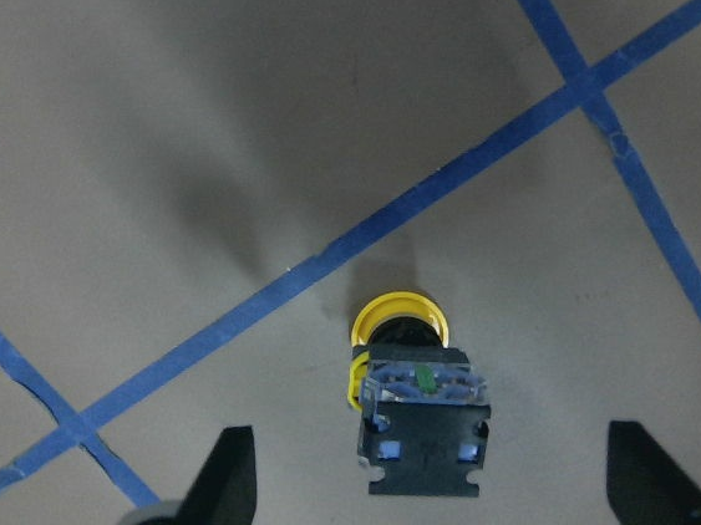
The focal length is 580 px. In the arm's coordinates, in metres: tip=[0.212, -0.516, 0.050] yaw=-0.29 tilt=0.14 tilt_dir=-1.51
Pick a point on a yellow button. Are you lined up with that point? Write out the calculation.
Yellow button: pixel (416, 394)
Going straight down, the gripper lands at: (425, 428)
Gap right in the image: about -0.002 m
Gap up in the image: about 0.009 m
Image right, in the arm's axes = (cos(yaw), sin(yaw)) = (cos(-0.29), sin(-0.29)) = (0.958, -0.286)
Image up, in the arm's axes = (-sin(yaw), cos(yaw)) = (0.286, 0.958)
Move = gap right * image right + gap up * image up = -0.002 * (0.958, -0.286) + 0.009 * (0.286, 0.958) = (0.001, 0.009) m
New position = tip + move = (0.212, -0.516) + (0.001, 0.009) = (0.213, -0.507) m
Distance to move = sqrt(0.001^2 + 0.009^2) = 0.009 m
Lined up (within 0.02 m)? 0.009 < 0.02, so yes
